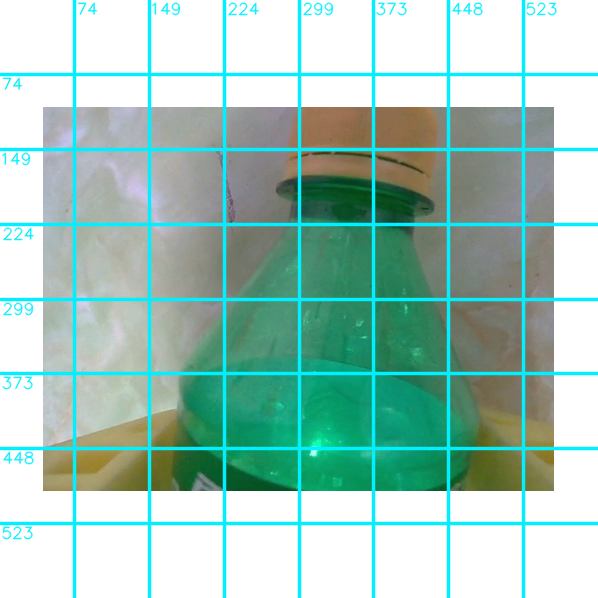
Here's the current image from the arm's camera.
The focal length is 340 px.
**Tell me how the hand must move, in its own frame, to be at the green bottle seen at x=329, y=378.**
0.001 meters right, 0.039 meters up and 0.028 meters back

